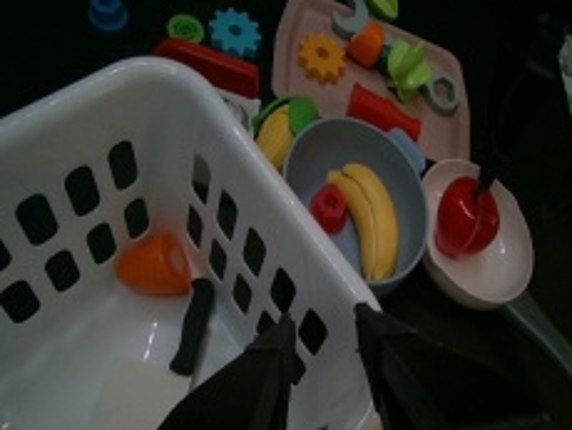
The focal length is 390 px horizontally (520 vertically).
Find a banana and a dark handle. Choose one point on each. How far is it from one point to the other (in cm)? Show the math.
Banana: pixel (371, 210), depth ≈ 33.7 cm
Dark handle: pixel (200, 309), depth ≈ 27.1 cm
Offset across the image ≈ 14.3 cm
Depth offset = 33.7 - 27.1 = 6.6 cm
Straight-line distance = √(offset across the image² + depth offset²) = √(14.3² + 6.6²) = 15.7 cm
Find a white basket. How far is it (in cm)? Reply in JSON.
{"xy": [60, 309], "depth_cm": 24.8}
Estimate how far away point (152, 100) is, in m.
0.222
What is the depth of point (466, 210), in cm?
32.9
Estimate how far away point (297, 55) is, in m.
0.436
